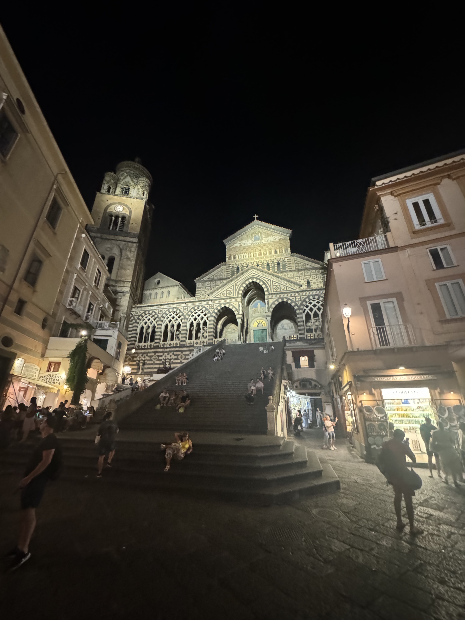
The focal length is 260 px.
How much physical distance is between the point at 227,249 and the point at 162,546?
1336 inches

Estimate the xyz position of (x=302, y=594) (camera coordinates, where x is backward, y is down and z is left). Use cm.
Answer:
(-273, 303, -74)

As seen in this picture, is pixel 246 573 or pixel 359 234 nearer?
pixel 246 573

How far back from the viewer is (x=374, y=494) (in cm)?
607

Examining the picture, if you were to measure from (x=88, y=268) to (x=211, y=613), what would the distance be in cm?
2339

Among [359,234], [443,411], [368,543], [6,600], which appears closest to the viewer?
[6,600]

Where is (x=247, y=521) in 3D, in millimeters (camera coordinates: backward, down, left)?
(-4492, 3704, -265)

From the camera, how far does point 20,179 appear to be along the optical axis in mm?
13508

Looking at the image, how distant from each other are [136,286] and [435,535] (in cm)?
3384

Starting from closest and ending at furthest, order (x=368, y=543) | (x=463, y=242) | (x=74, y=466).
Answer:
1. (x=368, y=543)
2. (x=74, y=466)
3. (x=463, y=242)

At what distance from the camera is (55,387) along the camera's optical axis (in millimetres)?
14086

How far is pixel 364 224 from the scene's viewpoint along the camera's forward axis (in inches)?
674

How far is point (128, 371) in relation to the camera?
23.5 meters

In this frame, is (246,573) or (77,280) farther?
(77,280)

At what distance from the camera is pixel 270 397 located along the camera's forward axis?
1105 centimetres

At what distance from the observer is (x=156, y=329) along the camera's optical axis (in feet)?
96.1

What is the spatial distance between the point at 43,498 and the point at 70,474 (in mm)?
1363

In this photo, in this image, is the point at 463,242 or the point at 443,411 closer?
the point at 443,411

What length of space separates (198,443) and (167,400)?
19.1ft

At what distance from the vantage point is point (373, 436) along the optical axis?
32.2 feet

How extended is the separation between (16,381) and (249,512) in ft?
43.2

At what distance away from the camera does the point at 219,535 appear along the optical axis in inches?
157

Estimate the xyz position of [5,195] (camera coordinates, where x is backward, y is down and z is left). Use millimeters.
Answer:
(-12523, -5562, 11060)
